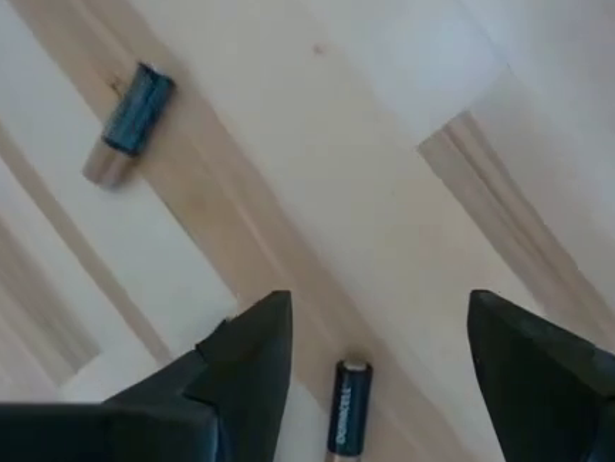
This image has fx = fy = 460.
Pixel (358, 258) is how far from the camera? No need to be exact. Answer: 0.17 m.
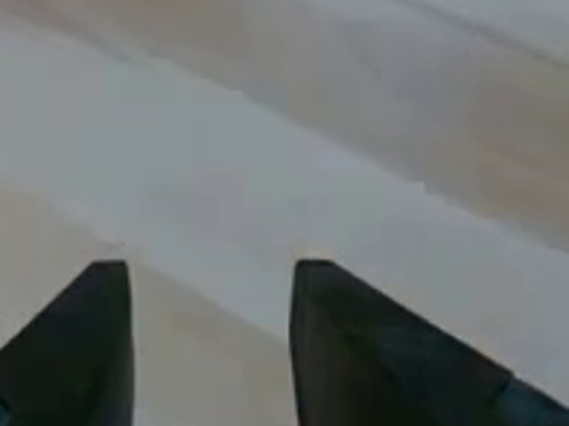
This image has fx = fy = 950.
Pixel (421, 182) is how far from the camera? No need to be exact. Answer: 0.21 m.
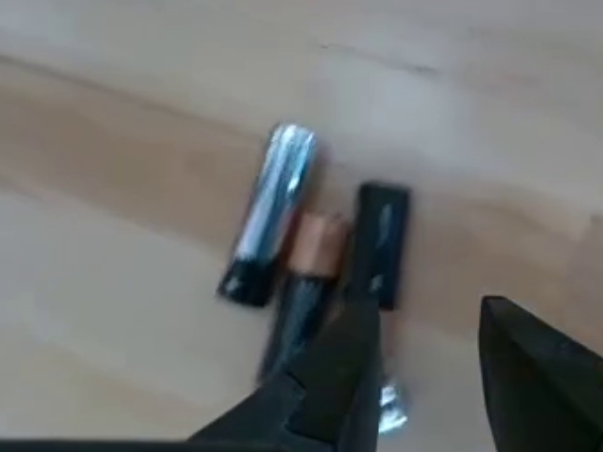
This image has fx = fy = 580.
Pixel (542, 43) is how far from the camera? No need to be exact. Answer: 0.15 m.
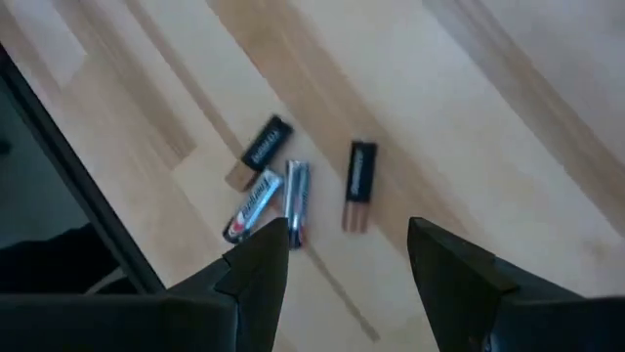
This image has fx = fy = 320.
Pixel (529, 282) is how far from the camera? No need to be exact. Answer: 0.06 m.
